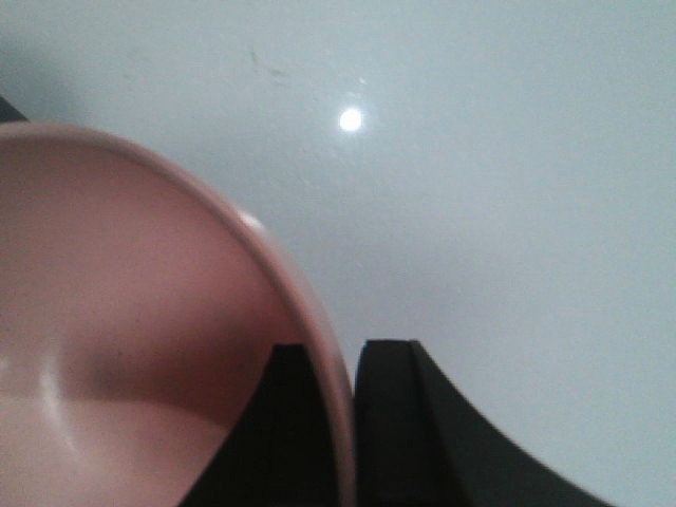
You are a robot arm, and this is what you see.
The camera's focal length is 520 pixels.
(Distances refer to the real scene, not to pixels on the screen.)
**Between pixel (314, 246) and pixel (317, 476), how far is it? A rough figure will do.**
21 cm

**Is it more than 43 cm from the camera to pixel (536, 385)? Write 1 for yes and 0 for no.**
0

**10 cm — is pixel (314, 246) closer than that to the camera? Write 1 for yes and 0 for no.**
0

